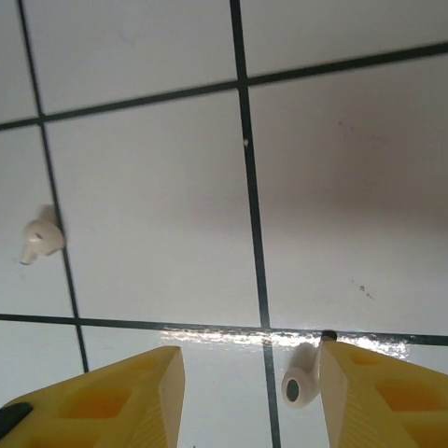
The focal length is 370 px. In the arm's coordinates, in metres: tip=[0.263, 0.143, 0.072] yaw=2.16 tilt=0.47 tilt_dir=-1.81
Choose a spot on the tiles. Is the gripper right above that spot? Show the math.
Tiles: at (149, 177)
Spot straight below the gripper: (297, 296)
Gap right in the image ≈ -0.064 m
Gap up in the image ≈ 0.049 m
Image right, in the arm's axes = (cos(yaw), sin(yaw)) = (cos(2.16), sin(2.16)) = (-0.556, 0.831)
Image up, in the arm's axes = (-sin(yaw), cos(yaw)) = (-0.831, -0.556)
Move = gap right × image right + gap up × image up = -0.064 × (-0.556, 0.831) + 0.049 × (-0.831, -0.556) = (-0.005, -0.080) m
Goal = tip + move = (0.263, 0.143) + (-0.005, -0.080) = (0.258, 0.063) m
Length of the move = √((-0.005)² + (-0.080)²) = 0.080 m
Lined up (within 0.02 m)? 0.080 ≥ 0.02, so no
